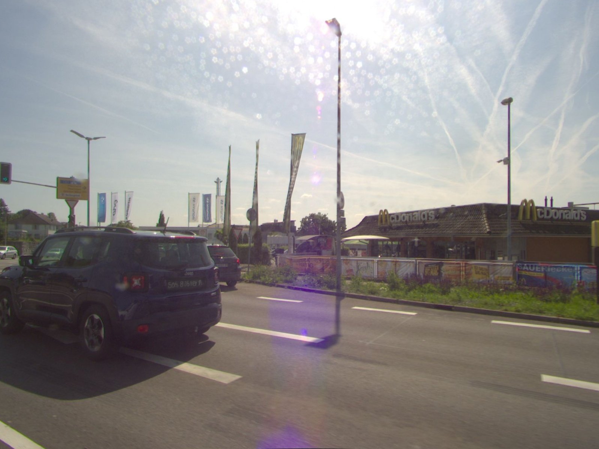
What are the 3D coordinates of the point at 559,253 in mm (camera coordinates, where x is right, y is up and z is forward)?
(17071, -1807, 23784)

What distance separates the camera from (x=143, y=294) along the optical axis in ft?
13.9

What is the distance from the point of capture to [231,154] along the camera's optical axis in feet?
94.0

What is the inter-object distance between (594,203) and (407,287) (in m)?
33.4

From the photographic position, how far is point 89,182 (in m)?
27.5

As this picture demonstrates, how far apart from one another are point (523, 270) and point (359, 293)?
819 centimetres

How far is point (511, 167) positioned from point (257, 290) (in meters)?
12.0

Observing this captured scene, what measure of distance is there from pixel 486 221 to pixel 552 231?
438 centimetres

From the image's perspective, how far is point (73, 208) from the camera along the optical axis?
2699cm

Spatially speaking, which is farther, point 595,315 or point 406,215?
point 406,215

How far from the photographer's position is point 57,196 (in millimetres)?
26455

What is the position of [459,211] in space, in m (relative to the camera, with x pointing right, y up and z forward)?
(9.87, 0.74, 22.55)

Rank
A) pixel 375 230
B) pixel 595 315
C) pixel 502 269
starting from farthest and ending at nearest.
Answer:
pixel 375 230
pixel 502 269
pixel 595 315

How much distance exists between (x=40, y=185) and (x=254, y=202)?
14899 millimetres

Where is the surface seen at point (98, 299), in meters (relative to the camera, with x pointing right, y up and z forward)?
(-2.41, -0.87, 4.45)

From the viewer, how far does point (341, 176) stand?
506 inches

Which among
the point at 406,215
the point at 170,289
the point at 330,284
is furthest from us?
the point at 406,215

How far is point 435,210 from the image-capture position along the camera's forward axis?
2461cm

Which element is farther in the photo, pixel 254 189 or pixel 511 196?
pixel 254 189

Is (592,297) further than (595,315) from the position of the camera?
Yes

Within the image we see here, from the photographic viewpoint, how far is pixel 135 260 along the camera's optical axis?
453 cm

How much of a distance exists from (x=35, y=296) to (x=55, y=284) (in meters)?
0.67

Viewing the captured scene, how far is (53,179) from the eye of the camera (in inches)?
1041
